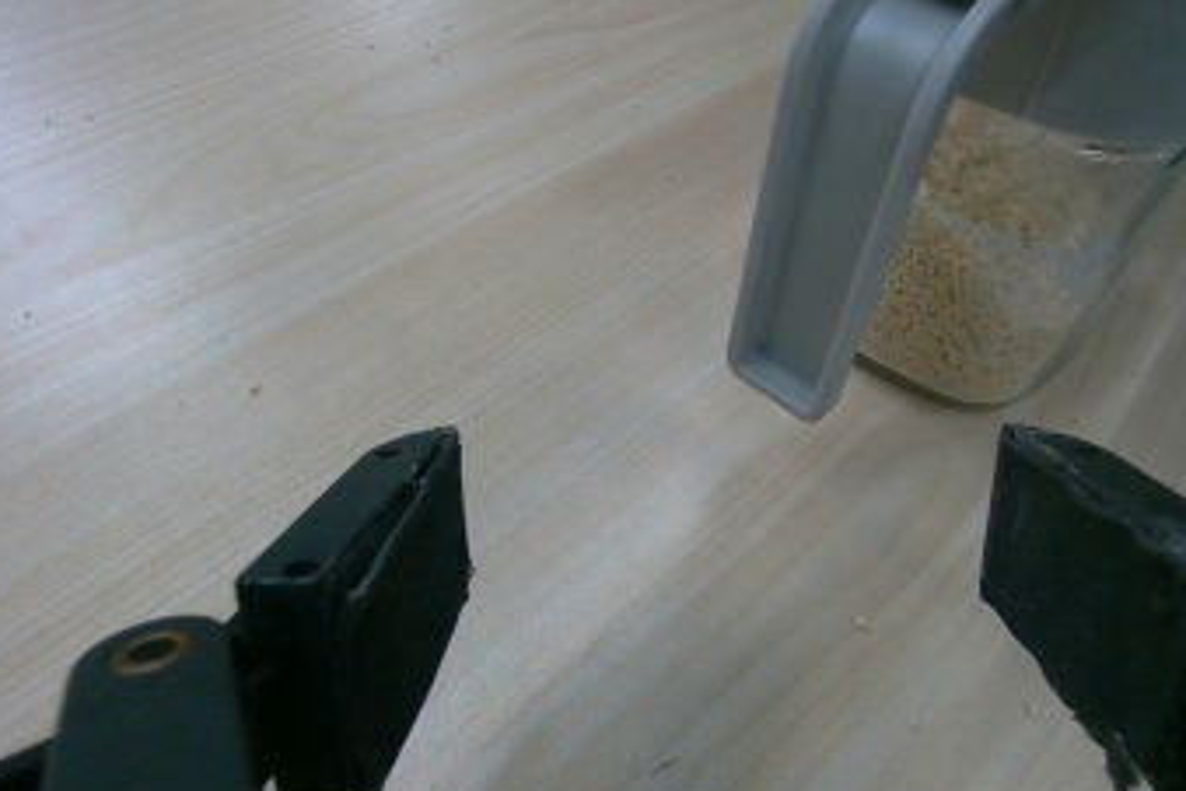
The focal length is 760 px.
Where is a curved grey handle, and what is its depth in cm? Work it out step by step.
Position in the image: (886, 47)
Endpoints: (775, 144), (908, 206)
Size in pixels = sqrt((908 - 775)**2 + (206 - 144)**2) = 147 px
Real size ~ 2.1 cm
Depth = focal length * real size / size in pixels = 760 * 2.1 / 147 = 10.9 cm
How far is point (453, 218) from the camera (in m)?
0.205
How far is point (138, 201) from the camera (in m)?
0.204
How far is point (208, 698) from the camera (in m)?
0.058
